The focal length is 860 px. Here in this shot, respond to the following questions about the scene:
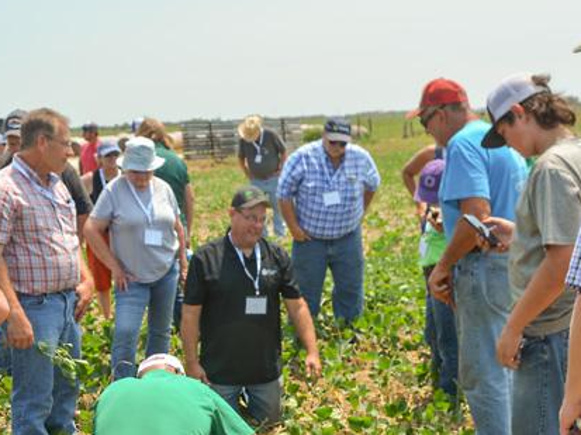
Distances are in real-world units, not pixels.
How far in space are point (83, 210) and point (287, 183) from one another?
5.93 ft

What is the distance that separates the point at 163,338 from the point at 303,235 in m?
1.49

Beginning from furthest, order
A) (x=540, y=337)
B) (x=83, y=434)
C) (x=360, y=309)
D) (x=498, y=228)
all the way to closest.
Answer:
1. (x=360, y=309)
2. (x=83, y=434)
3. (x=498, y=228)
4. (x=540, y=337)

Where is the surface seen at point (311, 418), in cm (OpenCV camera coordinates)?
(12, 114, 486)

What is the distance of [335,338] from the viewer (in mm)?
6692

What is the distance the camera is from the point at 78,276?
4.40m

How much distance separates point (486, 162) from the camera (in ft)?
13.1

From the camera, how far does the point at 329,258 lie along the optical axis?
667 centimetres

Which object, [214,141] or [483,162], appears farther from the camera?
[214,141]

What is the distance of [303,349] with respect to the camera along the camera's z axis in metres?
6.04

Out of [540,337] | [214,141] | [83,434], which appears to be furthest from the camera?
[214,141]

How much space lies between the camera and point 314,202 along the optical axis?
656 cm

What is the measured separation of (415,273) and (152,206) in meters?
4.26

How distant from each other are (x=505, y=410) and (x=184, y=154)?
3394 cm

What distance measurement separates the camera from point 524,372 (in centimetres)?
297

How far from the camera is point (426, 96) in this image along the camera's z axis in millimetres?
4324

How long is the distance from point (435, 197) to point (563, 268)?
3176mm

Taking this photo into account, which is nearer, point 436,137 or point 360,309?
point 436,137

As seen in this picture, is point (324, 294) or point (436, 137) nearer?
point (436, 137)

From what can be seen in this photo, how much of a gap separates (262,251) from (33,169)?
55.9 inches

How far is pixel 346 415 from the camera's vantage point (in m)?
5.10

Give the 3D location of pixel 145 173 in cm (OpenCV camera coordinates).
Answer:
(-89, -27, 539)

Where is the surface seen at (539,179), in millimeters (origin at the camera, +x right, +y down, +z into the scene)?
(788, -121, 2716)
